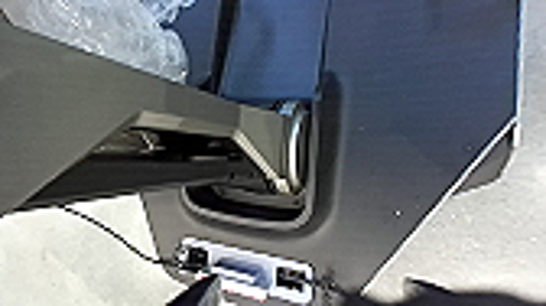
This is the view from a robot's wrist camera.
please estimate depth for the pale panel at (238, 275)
42.7 centimeters
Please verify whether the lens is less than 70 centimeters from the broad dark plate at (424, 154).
yes
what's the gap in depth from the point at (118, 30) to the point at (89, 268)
81.2 centimeters
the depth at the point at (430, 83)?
36.5 centimeters
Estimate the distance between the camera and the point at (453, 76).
35.7 centimeters
